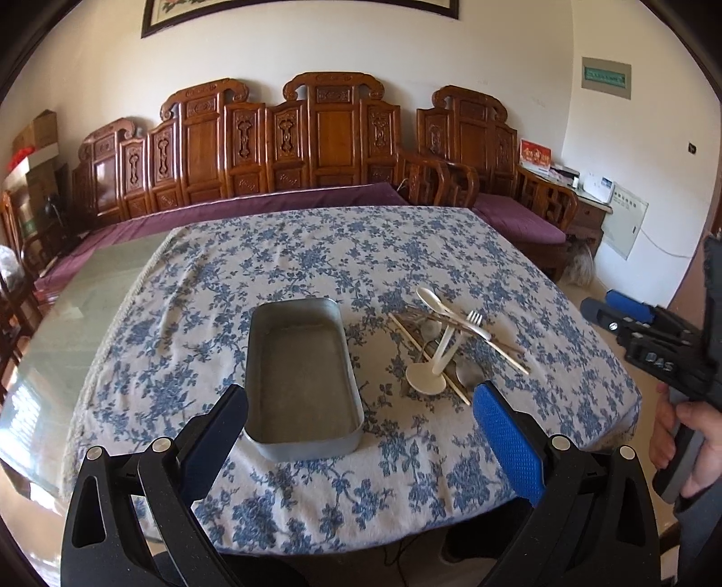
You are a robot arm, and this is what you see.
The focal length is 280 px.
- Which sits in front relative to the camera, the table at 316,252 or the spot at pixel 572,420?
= spot at pixel 572,420
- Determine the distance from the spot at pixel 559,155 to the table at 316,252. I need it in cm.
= 210.2
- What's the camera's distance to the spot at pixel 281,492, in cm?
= 23.2
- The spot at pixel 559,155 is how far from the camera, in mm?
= 1468
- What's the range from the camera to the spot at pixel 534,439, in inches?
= 2.8
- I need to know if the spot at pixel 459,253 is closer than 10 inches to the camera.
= No.
